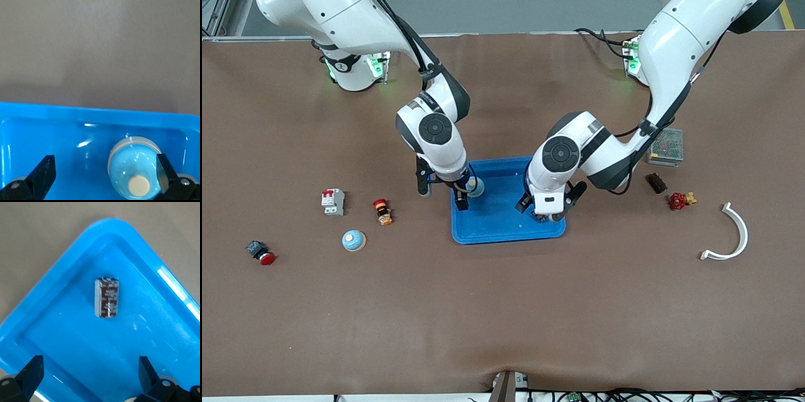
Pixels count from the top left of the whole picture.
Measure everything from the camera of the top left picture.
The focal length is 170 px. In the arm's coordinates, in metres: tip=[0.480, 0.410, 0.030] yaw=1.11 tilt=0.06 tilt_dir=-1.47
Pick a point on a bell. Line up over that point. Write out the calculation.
Bell: pixel (134, 169)
Spot straight below the gripper: (109, 141)
Gap right in the picture ≈ 0.028 m
Gap up in the picture ≈ -0.013 m
Picture right, in the arm's axes = (cos(yaw), sin(yaw)) = (cos(1.11), sin(1.11)) = (0.445, 0.896)
Picture up, in the arm's axes = (-sin(yaw), cos(yaw)) = (-0.896, 0.445)
Move = gap right × picture right + gap up × picture up = 0.028 × (0.445, 0.896) + (-0.013) × (-0.896, 0.445) = (0.024, 0.019) m
New position = tip + move = (0.480, 0.410) + (0.024, 0.019) = (0.504, 0.429) m
Length of the move = √(0.024² + 0.019²) = 0.031 m
Lined up before the move (within 0.02 m)? 0.031 ≥ 0.02, so no
